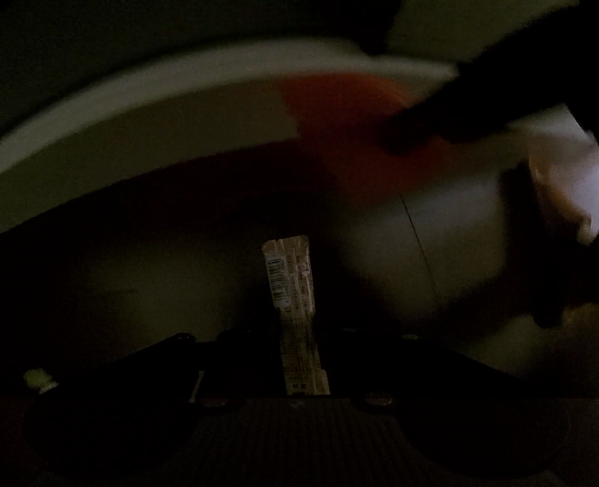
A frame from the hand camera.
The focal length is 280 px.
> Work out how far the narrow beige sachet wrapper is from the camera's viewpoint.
About 5.1 inches
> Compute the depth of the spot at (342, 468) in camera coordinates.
About 1.6 inches
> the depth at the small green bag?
I don't see the small green bag anywhere in the frame.
